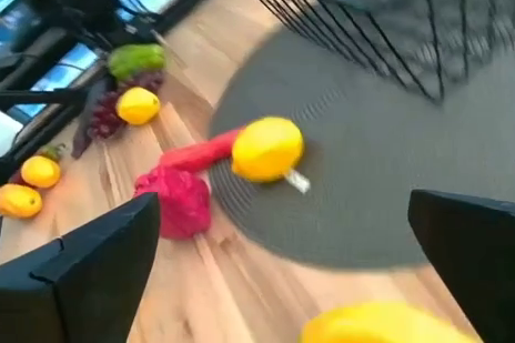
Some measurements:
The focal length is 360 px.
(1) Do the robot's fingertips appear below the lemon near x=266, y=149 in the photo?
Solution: Yes.
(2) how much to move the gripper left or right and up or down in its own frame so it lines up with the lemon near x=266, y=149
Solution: Move the gripper 0.1 centimeters right and 6.0 centimeters down.
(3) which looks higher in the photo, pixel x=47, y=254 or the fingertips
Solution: In the photo, the fingertips appear higher than pixel x=47, y=254.
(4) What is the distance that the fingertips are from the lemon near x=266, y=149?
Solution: I'd put it at 20.7 centimeters.
